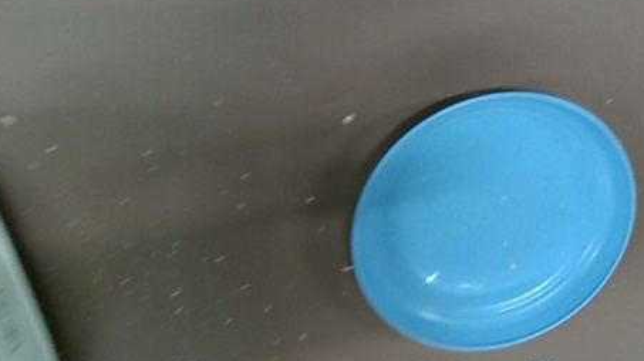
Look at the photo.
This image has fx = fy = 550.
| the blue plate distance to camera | 0.396 m |
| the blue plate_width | 0.200 m |
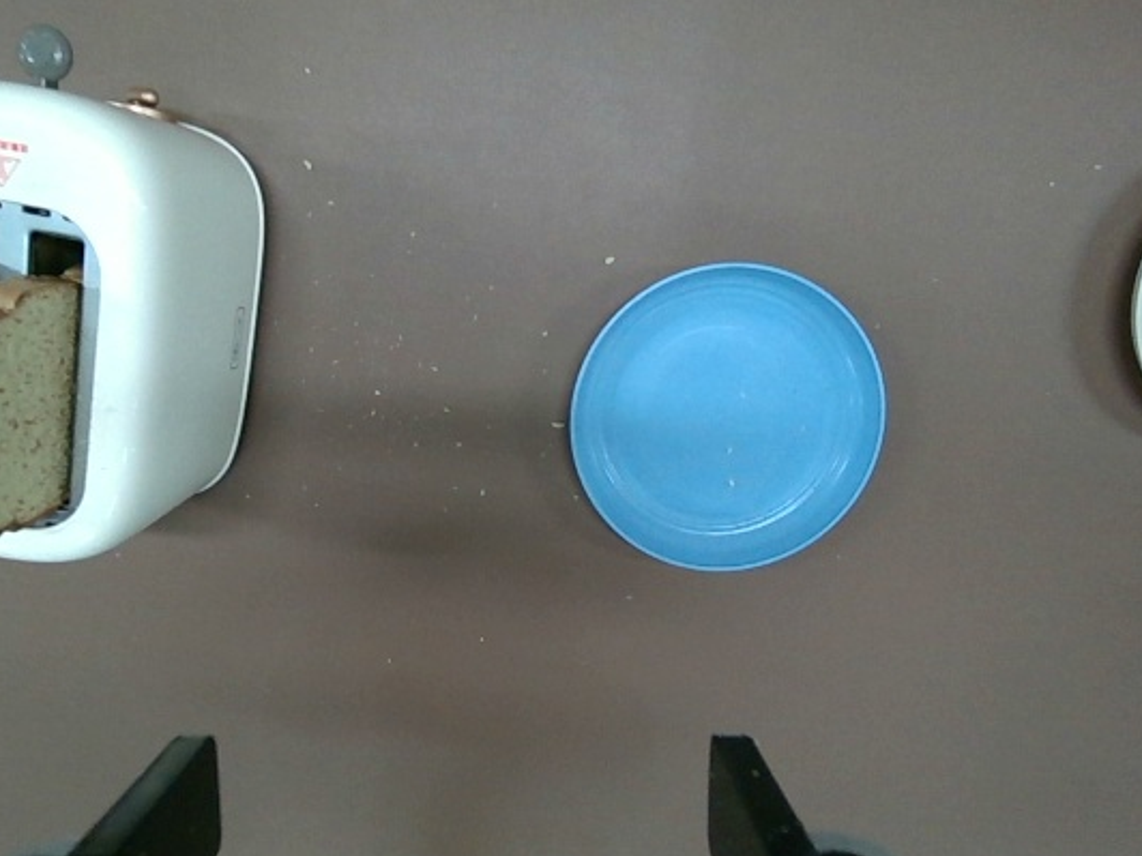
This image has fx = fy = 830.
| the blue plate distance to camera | 0.538 m |
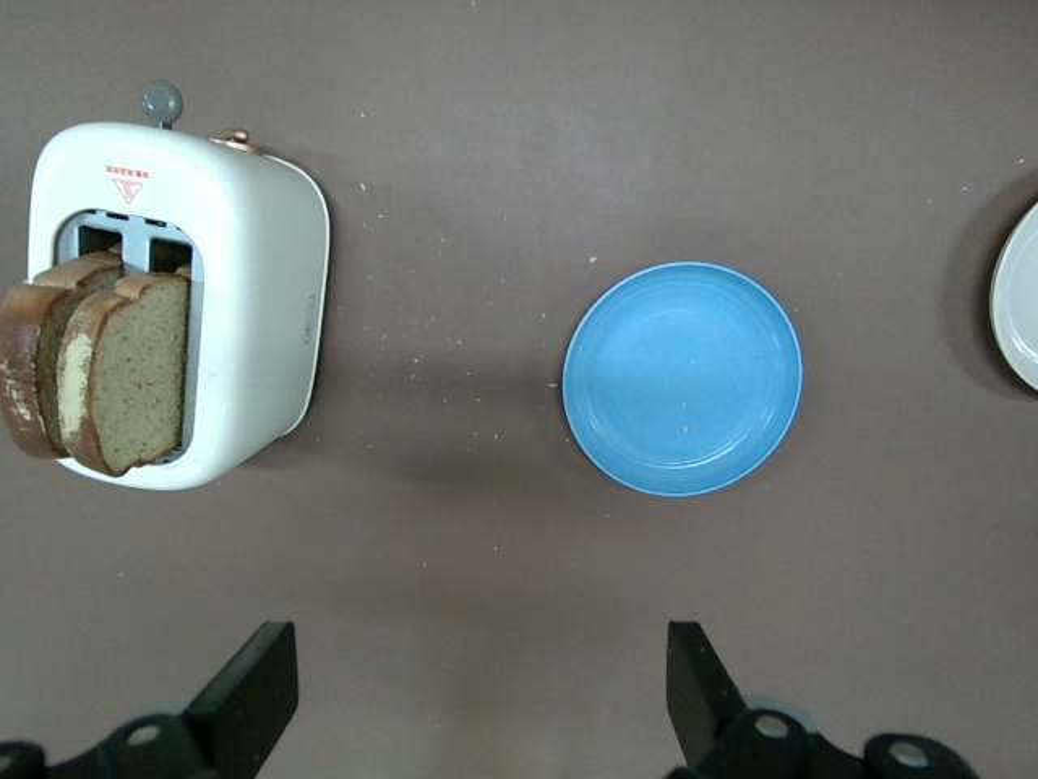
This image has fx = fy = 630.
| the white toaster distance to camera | 0.360 m |
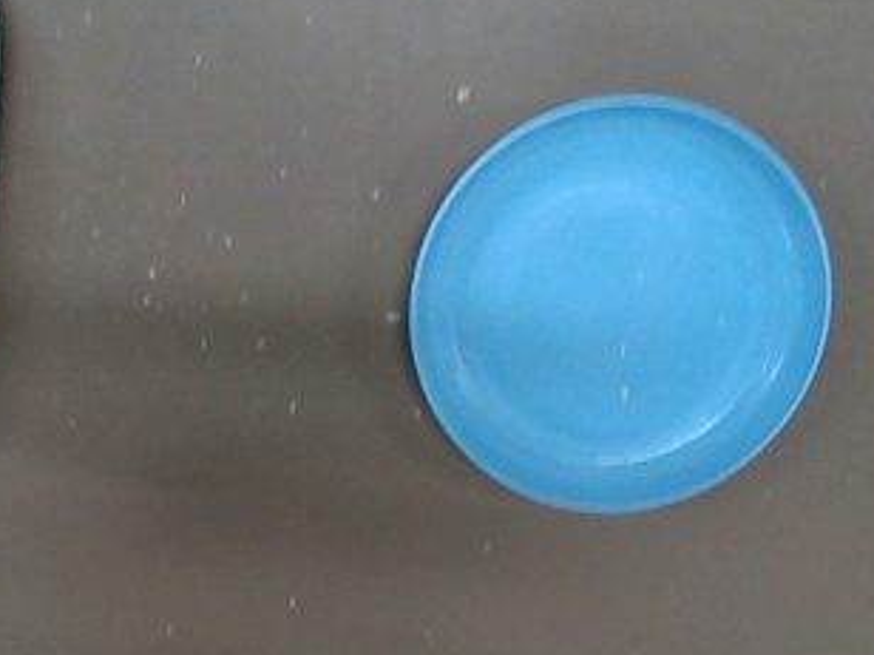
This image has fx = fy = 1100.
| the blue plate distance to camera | 0.533 m |
